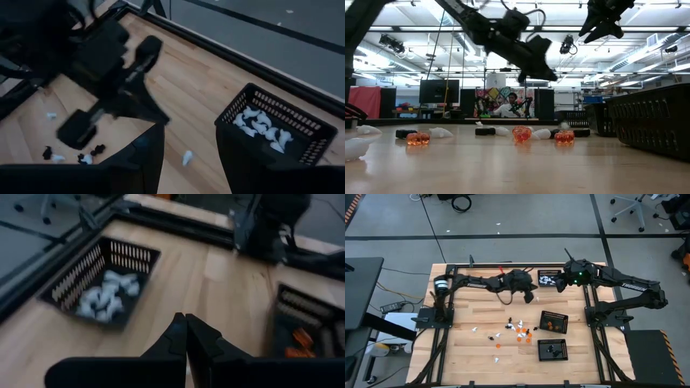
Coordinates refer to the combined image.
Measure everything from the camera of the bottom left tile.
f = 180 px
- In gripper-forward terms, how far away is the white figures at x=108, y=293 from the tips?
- Looks like 15.8 centimetres.
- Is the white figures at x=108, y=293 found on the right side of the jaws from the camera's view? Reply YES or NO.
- NO
